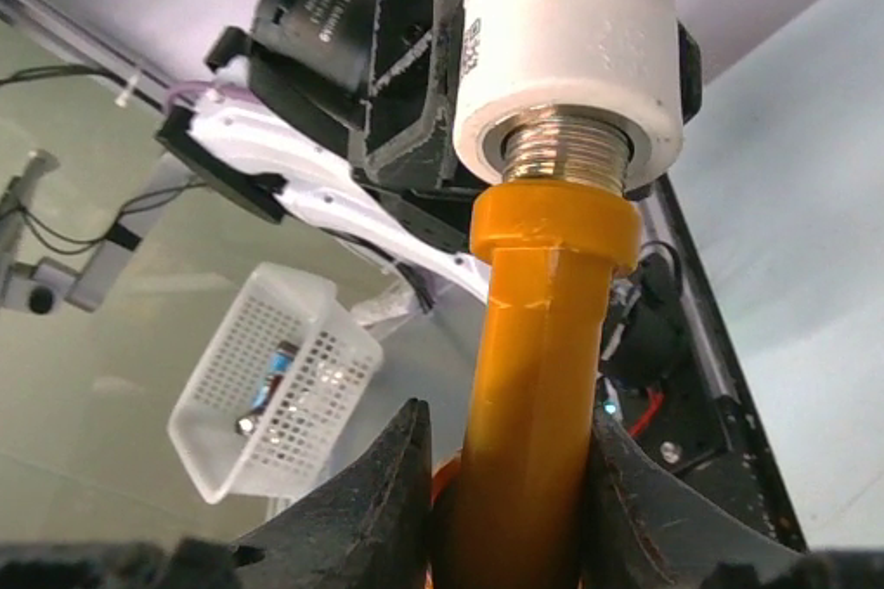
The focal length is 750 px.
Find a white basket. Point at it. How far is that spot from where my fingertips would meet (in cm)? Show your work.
Where the fingertips would meet: pixel (504, 413), depth ~ 14.9 cm
White basket: pixel (271, 465), depth ~ 81.4 cm
Ahead = object depth - fingertip depth = 81.4 - 14.9 = 66.5 cm
Right of the fingertips ~ -25.9 cm
Down from the fingertips ~ 13.7 cm
Straight-line distance = sqrt(ahead**2 + right**2 + down**2) = sqrt(66.5**2 + (-25.9)**2 + 13.7**2) = 72.7 cm
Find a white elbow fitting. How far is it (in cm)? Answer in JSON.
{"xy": [571, 2], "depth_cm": 10.9}
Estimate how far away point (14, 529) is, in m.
1.537
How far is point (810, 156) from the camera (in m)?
0.570
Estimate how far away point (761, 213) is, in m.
0.579
